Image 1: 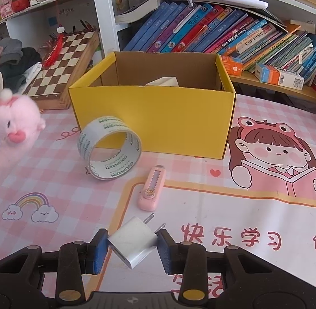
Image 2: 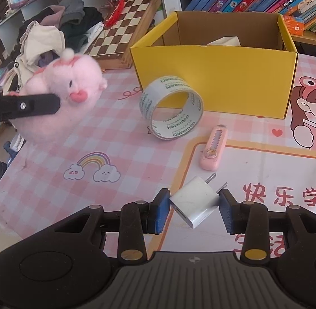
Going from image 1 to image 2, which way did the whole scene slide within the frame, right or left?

right

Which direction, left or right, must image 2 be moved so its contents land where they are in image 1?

left

